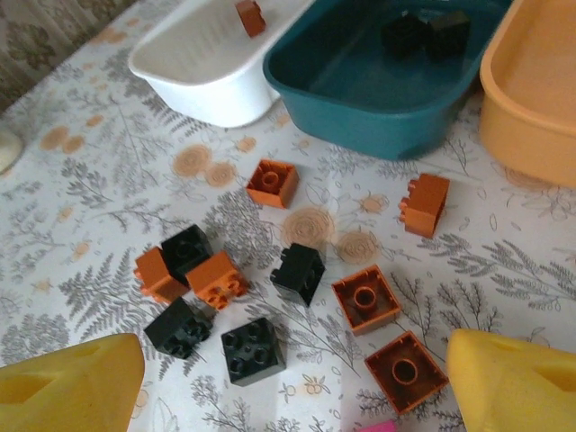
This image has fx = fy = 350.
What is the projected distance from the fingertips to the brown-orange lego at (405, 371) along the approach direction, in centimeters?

6.6

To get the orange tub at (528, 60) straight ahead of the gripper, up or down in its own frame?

up

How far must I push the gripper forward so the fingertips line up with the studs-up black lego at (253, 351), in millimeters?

90

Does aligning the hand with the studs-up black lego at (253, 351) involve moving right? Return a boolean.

false

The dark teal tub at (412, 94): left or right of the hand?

right

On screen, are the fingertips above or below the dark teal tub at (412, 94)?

below

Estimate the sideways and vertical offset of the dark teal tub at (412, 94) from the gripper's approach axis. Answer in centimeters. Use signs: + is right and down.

(11.1, -3.8)

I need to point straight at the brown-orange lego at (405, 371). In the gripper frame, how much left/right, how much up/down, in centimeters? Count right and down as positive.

(6.2, 8.5)

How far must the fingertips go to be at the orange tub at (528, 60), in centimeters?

33.1

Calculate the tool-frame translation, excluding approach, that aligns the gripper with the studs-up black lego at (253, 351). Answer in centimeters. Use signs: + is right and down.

(-2.3, 9.4)

